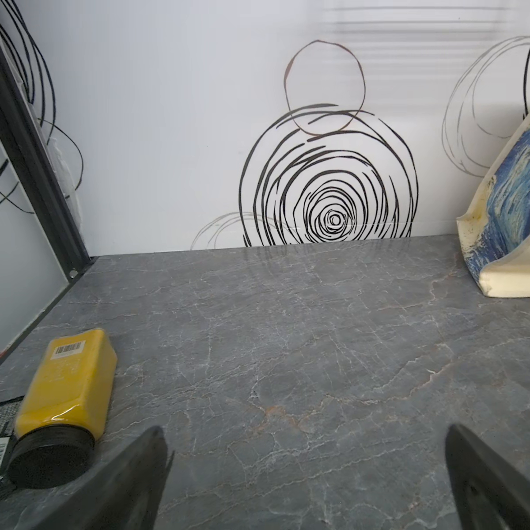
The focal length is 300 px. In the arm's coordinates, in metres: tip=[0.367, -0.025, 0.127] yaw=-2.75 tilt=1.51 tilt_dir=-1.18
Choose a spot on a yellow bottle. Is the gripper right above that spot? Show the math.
Yellow bottle: pixel (67, 381)
Going straight down, the gripper lands: below the picture
Error right in the picture ≈ -0.178 m
Error up in the picture ≈ 0.094 m
Picture right, in the arm's axes = (cos(yaw), sin(yaw)) = (cos(-2.75), sin(-2.75)) = (-0.924, -0.382)
Picture up, in the arm's axes = (-sin(yaw), cos(yaw)) = (0.382, -0.924)
Move = error right * picture right + error up * picture up = -0.178 * (-0.924, -0.382) + 0.094 * (0.382, -0.924) = (0.200, -0.019) m
Goal = tip + move = (0.367, -0.025) + (0.200, -0.019) = (0.567, -0.044) m
Length of the move = sqrt(0.200^2 + (-0.019)^2) = 0.201 m
Lined up (within 0.02 m)? 0.201 >= 0.02, so no
